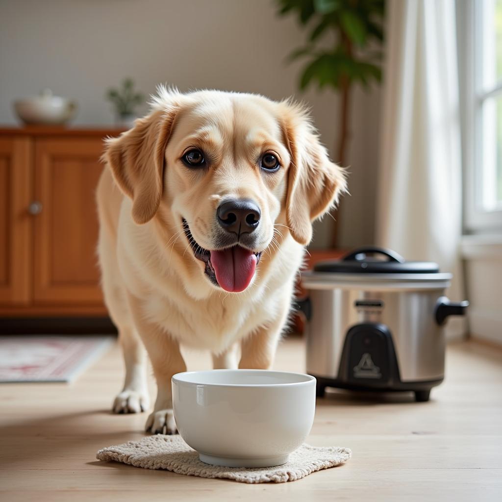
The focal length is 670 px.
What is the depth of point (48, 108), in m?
3.76
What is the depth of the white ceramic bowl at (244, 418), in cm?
111.5
